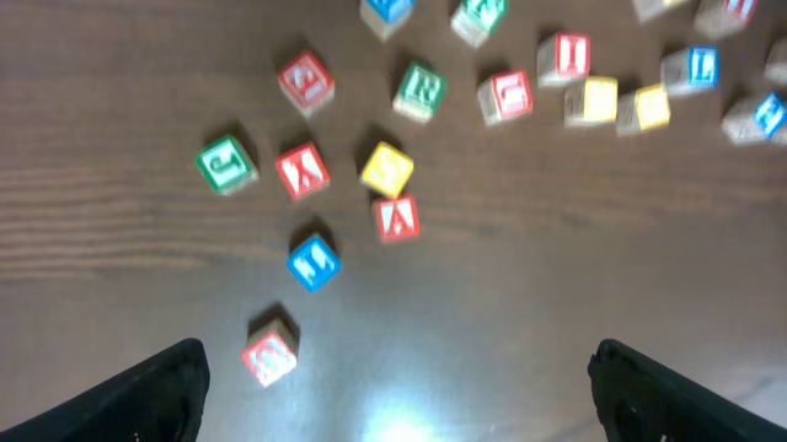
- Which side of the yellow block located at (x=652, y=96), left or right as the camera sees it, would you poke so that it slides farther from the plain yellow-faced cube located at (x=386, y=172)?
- Left.
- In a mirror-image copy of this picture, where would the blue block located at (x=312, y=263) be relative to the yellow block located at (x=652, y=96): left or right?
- Right.
